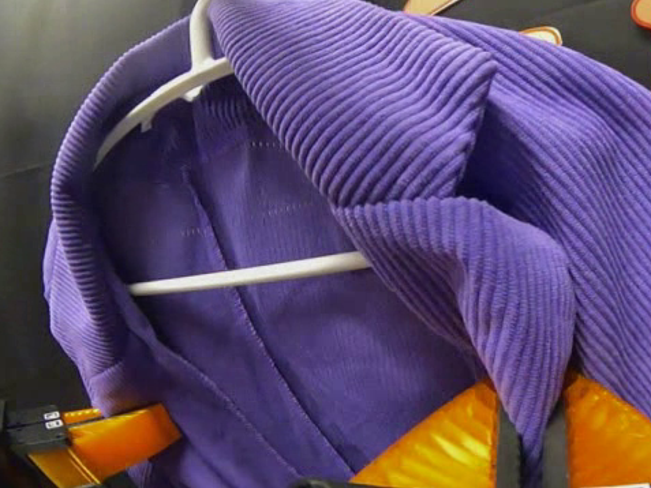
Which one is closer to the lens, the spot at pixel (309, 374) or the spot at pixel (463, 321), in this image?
the spot at pixel (463, 321)
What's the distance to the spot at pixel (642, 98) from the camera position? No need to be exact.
11cm
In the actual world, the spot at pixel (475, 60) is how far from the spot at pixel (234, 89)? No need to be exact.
13cm
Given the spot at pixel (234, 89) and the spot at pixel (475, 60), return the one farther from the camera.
the spot at pixel (234, 89)
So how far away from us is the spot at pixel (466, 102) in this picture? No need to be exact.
12cm
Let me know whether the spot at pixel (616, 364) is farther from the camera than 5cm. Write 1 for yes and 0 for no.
1
